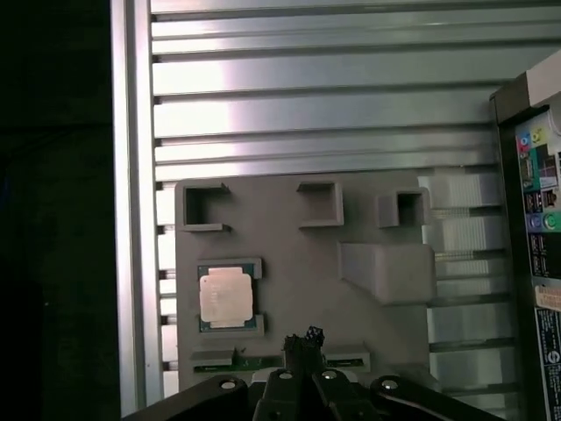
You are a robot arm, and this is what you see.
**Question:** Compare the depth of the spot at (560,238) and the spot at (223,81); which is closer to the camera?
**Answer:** spot at (560,238)

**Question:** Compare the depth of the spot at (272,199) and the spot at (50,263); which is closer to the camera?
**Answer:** spot at (272,199)

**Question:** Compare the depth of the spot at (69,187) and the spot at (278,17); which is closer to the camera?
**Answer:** spot at (278,17)

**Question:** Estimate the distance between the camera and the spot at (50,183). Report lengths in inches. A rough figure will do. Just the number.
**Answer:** 45

